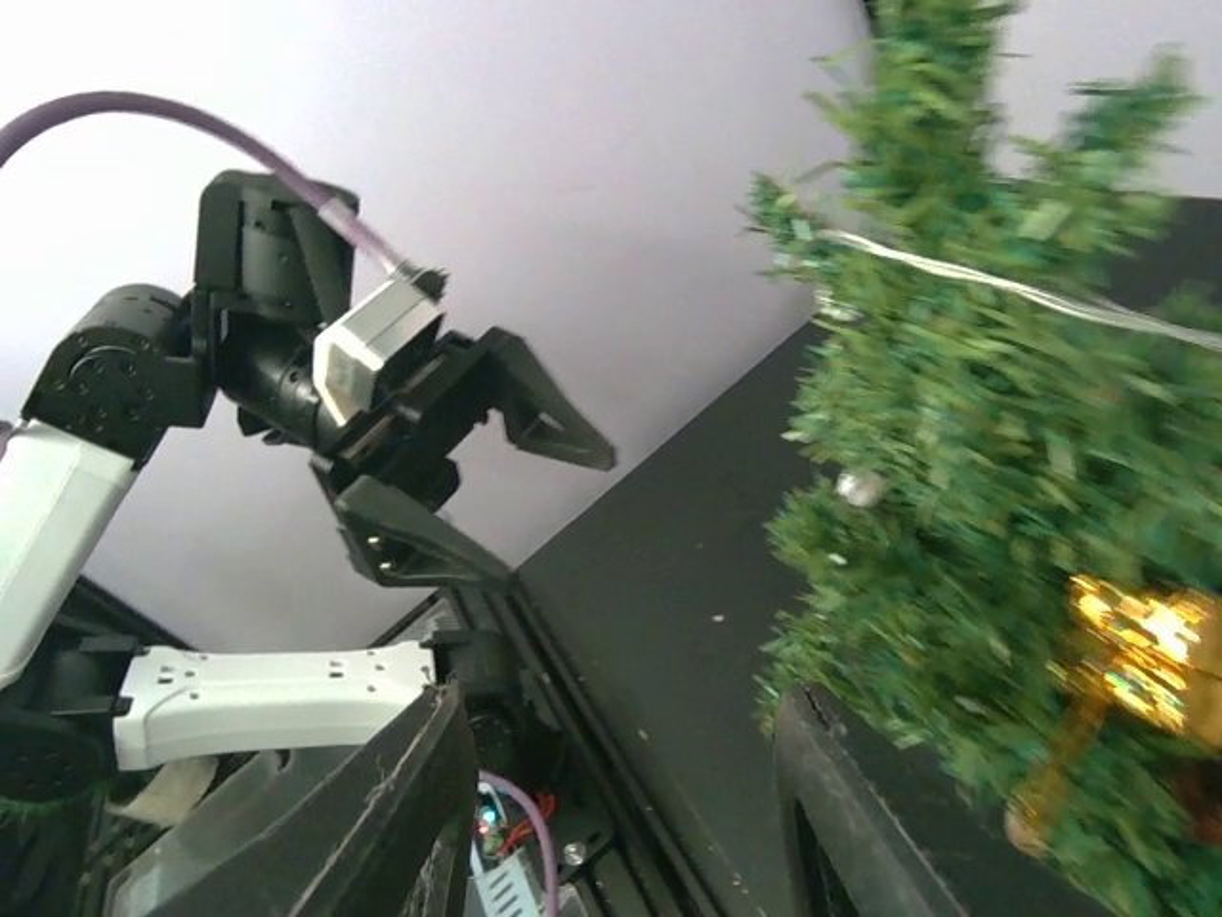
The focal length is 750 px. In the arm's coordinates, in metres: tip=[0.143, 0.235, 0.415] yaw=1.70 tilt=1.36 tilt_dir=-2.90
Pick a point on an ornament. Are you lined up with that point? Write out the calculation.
Ornament: pixel (1152, 648)
Going straight down, the gripper lands: below the picture
Gap right in the picture ~ 0.079 m
Gap up in the picture ~ 0.052 m
Picture right, in the arm's axes = (cos(yaw), sin(yaw)) = (cos(1.70), sin(1.70)) = (-0.129, 0.992)
Picture up, in the arm's axes = (-sin(yaw), cos(yaw)) = (-0.992, -0.129)
Move = gap right * picture right + gap up * picture up = 0.079 * (-0.129, 0.992) + 0.052 * (-0.992, -0.129) = (-0.062, 0.072) m
Target = tip + move = (0.143, 0.235) + (-0.062, 0.072) = (0.081, 0.307) m
Length of the move = sqrt((-0.062)**2 + 0.072**2) = 0.095 m
Lined up (within 0.02 m)? 0.095 >= 0.02, so no
